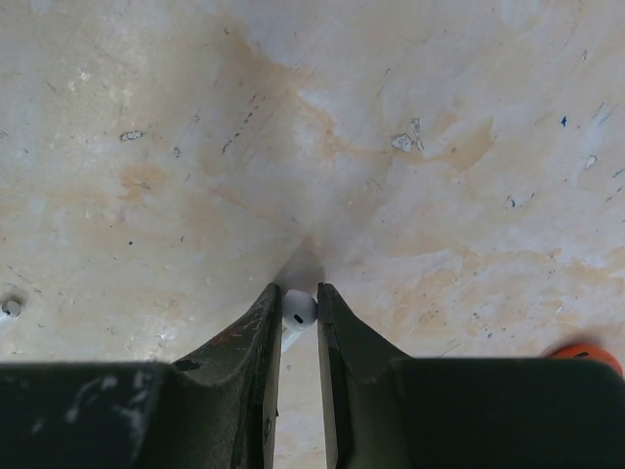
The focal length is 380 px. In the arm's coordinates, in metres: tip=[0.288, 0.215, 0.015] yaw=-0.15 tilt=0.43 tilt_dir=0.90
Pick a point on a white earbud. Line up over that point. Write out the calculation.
White earbud: at (298, 303)
Going straight down, the gripper lands at: (302, 289)
Offset right in the image ~ -0.004 m
Offset up in the image ~ -0.003 m
Image right, in the arm's axes = (cos(yaw), sin(yaw)) = (cos(-0.15), sin(-0.15)) = (0.989, -0.149)
Image up, in the arm's axes = (-sin(yaw), cos(yaw)) = (0.149, 0.989)
Move = offset right * image right + offset up * image up = -0.004 * (0.989, -0.149) + (-0.003) * (0.149, 0.989) = (-0.004, -0.002) m
Goal = tip + move = (0.288, 0.215) + (-0.004, -0.002) = (0.284, 0.213) m
Distance to move = sqrt((-0.004)**2 + (-0.002)**2) = 0.004 m
Lined up before the move (within 0.02 m)? 0.004 < 0.02, so yes
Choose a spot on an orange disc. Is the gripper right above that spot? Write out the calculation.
Orange disc: at (587, 351)
Going straight down, the gripper lands at: (302, 289)
Offset right in the image ~ 0.162 m
Offset up in the image ~ -0.066 m
Image right, in the arm's axes = (cos(yaw), sin(yaw)) = (cos(-0.15), sin(-0.15)) = (0.989, -0.149)
Image up, in the arm's axes = (-sin(yaw), cos(yaw)) = (0.149, 0.989)
Move = offset right * image right + offset up * image up = 0.162 * (0.989, -0.149) + (-0.066) * (0.149, 0.989) = (0.150, -0.089) m
Goal = tip + move = (0.288, 0.215) + (0.150, -0.089) = (0.438, 0.126) m
Distance to move = sqrt(0.150**2 + (-0.089)**2) = 0.174 m
Lined up (within 0.02 m)? 0.174 >= 0.02, so no
